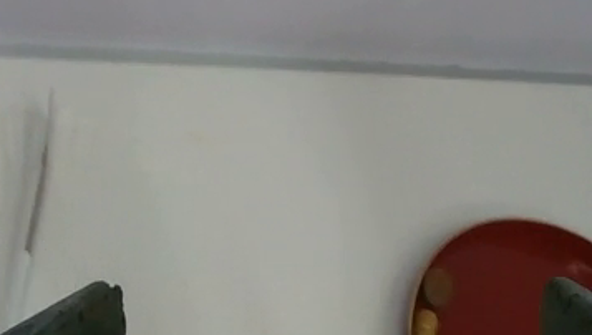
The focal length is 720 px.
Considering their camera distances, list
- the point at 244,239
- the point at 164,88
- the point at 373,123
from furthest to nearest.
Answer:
the point at 373,123
the point at 164,88
the point at 244,239

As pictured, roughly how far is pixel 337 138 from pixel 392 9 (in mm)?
153

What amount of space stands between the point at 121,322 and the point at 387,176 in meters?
0.56

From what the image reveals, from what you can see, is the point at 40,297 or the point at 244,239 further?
the point at 244,239

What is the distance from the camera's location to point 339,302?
0.59 m

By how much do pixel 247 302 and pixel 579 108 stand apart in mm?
512

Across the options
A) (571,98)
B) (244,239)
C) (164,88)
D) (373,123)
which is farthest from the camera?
(571,98)

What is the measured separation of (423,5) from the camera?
2.450ft

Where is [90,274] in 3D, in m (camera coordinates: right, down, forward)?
(-0.151, 0.080, 0.537)

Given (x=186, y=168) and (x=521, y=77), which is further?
(x=521, y=77)

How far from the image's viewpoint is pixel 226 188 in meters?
0.62

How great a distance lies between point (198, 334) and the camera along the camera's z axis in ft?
1.75

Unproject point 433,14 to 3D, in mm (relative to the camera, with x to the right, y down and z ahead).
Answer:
(147, -162, 760)

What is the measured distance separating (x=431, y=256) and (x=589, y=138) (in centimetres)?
33.1

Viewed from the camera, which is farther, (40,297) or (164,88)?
(164,88)

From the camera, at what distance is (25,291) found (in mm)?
512

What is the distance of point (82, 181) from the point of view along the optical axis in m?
0.58

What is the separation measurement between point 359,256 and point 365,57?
253 millimetres

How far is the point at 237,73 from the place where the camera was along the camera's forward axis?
0.71m

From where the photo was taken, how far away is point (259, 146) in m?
0.66

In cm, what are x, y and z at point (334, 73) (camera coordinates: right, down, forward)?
(4.1, -9.7, 75.4)

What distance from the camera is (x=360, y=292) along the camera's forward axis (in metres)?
0.60

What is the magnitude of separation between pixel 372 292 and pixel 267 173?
0.14m
